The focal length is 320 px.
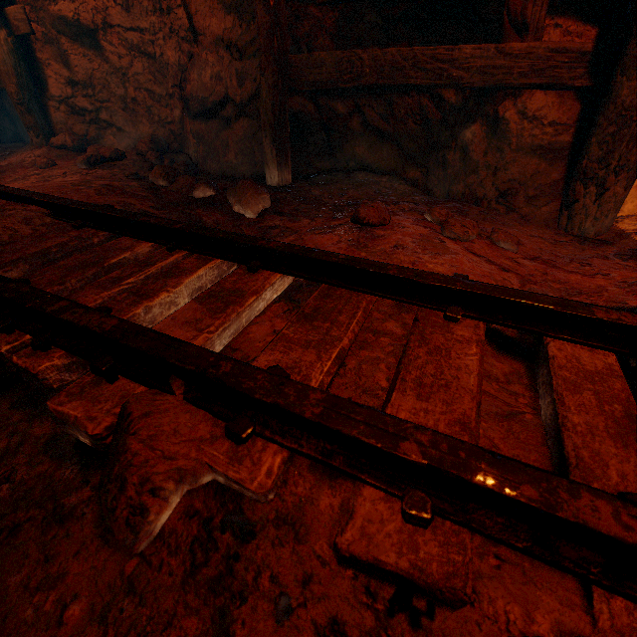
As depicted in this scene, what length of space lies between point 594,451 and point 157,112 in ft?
17.6

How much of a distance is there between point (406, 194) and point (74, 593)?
329 cm

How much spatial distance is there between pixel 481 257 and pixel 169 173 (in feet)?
9.21

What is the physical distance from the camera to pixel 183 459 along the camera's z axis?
2.26 ft

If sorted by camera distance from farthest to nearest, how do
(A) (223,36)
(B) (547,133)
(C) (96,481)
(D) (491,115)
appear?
(A) (223,36) > (D) (491,115) > (B) (547,133) > (C) (96,481)

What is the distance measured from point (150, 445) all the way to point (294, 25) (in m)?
3.79

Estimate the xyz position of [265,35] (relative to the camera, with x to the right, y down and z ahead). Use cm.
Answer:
(-42, -225, 253)

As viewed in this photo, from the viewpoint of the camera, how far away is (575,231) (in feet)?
7.50

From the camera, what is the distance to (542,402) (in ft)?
3.10

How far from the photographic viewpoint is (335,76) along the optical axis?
8.63 ft

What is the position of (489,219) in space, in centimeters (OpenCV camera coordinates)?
(128, -74, 238)

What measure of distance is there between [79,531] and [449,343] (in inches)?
43.8

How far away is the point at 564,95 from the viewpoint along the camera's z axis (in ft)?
7.14

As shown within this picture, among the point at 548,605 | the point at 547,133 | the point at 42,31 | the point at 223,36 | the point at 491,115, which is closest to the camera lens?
the point at 548,605

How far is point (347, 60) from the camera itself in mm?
2535

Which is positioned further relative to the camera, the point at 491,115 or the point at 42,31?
the point at 42,31

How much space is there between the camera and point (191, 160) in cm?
420

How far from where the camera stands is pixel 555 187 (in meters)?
2.32

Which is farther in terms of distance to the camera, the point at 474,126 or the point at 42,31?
the point at 42,31

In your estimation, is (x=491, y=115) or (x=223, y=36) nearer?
(x=491, y=115)

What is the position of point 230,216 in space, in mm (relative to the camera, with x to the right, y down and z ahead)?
(-716, -829, 2588)

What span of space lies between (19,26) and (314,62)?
12.6ft

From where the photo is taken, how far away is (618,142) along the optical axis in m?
1.97
